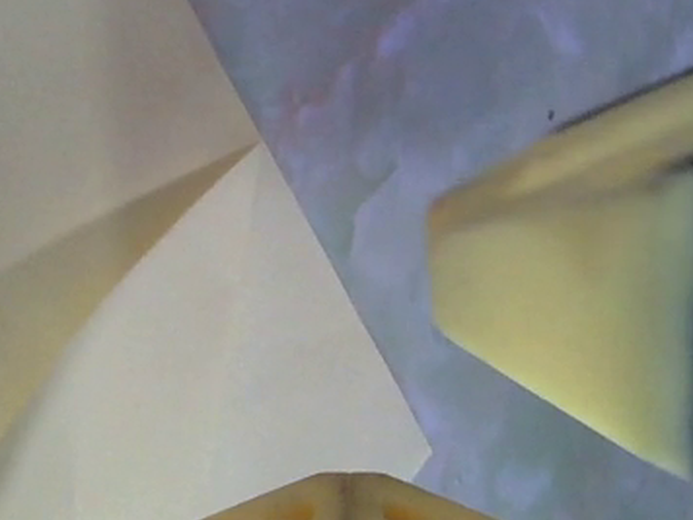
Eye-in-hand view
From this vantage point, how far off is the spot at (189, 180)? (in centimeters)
16 centimeters
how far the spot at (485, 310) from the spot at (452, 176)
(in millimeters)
108 millimeters
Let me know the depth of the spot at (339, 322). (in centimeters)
18 centimeters
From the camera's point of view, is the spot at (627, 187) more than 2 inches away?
yep
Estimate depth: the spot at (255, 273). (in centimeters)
17 centimeters
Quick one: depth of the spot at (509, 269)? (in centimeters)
10 centimeters
